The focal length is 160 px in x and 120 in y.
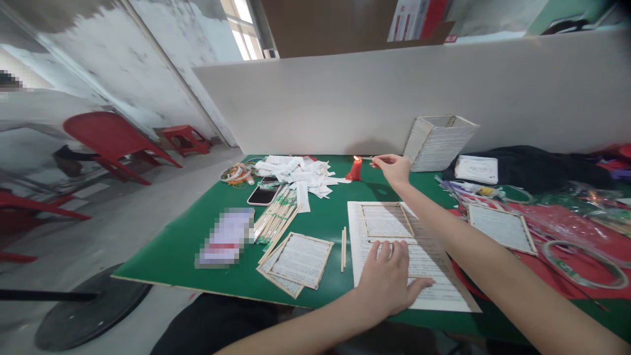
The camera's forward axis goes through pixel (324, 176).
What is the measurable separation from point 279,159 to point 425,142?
472mm

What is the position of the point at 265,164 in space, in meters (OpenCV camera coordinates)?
(-0.199, -0.054, 0.527)

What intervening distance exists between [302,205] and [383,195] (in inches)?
9.72

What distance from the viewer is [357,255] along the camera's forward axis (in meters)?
0.32

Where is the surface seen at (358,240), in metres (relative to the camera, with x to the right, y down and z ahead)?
(0.076, 0.189, 0.343)

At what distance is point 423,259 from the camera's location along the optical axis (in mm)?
305

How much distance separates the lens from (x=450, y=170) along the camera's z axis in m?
0.52

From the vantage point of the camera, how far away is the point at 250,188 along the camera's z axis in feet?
1.71

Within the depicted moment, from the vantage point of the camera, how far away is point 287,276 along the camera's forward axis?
0.29m

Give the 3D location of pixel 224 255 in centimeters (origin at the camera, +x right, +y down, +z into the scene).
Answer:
(-21.0, 22.1, 32.6)

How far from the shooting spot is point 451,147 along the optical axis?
0.47 meters

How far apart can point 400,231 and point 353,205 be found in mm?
130

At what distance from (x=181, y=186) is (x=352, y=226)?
6.889ft

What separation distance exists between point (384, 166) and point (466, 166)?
0.32 m

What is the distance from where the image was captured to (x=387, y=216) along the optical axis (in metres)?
0.39

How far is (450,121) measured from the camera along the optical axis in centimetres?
50.9

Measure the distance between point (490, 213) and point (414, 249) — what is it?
0.761 ft

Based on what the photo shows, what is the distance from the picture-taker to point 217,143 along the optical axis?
269.9 centimetres
